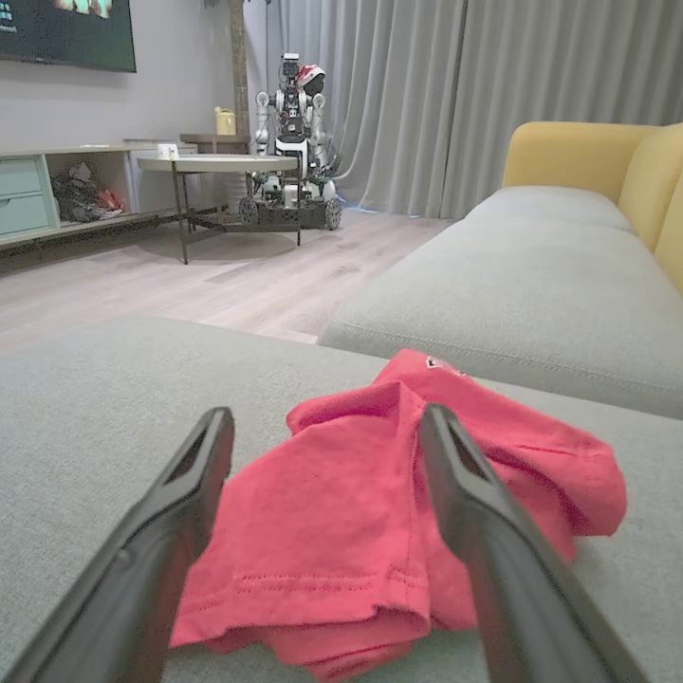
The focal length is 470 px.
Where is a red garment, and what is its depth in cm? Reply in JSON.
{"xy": [329, 575], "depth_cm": 19.8}
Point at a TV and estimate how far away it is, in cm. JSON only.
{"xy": [46, 31], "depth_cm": 214.8}
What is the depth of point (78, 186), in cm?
245.2
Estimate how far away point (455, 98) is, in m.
3.36
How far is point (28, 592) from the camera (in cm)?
23.9
